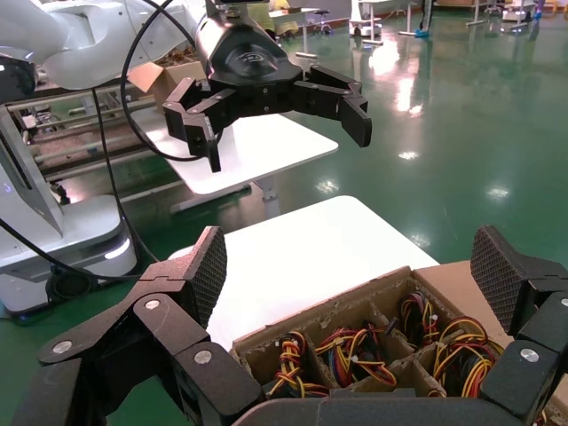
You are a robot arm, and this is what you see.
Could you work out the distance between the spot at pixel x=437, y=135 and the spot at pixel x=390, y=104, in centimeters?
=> 84 cm.
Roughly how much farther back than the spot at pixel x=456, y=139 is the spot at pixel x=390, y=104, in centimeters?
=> 78 cm.
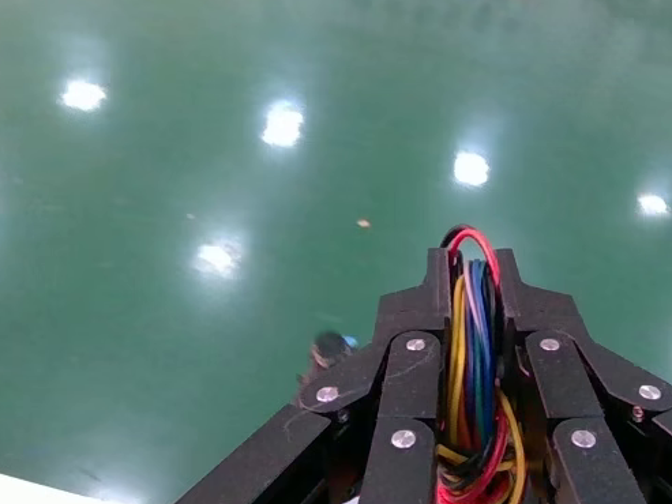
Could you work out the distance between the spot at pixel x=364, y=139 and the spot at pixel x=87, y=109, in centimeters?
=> 101 cm.
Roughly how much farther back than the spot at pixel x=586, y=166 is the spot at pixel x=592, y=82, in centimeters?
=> 68 cm.
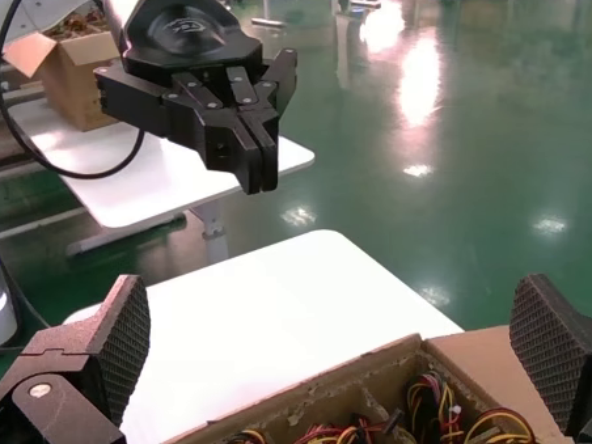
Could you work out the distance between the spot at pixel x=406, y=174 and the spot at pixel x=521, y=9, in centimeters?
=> 395 cm.
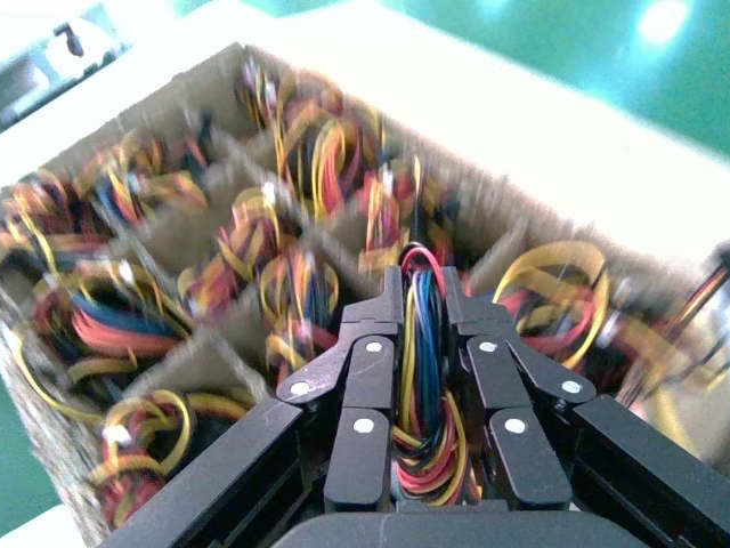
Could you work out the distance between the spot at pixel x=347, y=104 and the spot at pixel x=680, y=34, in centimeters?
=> 187 cm.
